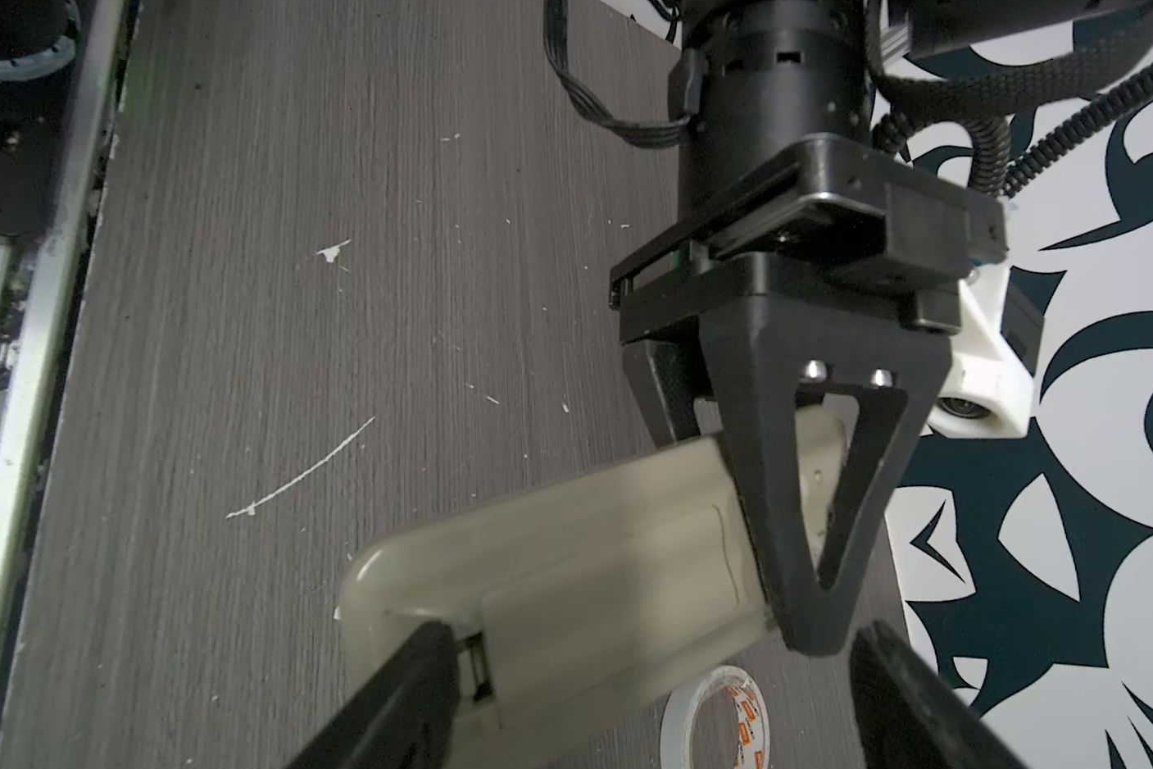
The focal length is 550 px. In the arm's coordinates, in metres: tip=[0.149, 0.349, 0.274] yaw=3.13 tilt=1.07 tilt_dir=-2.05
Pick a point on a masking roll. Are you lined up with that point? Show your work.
Masking roll: pixel (750, 767)
Going straight down, the gripper lands at: (583, 645)
Error right in the image ≈ 0.309 m
Error up in the image ≈ -0.095 m
Image right, in the arm's axes = (cos(yaw), sin(yaw)) = (cos(3.13), sin(3.13)) = (-1.000, 0.012)
Image up, in the arm's axes = (-sin(yaw), cos(yaw)) = (-0.012, -1.000)
Move = error right × image right + error up × image up = 0.309 × (-1.000, 0.012) + (-0.095) × (-0.012, -1.000) = (-0.308, 0.099) m
New position = tip + move = (0.149, 0.349) + (-0.308, 0.099) = (-0.159, 0.448) m
Distance to move = √((-0.308)² + 0.099²) = 0.324 m
Lined up (within 0.02 m)? 0.324 ≥ 0.02, so no
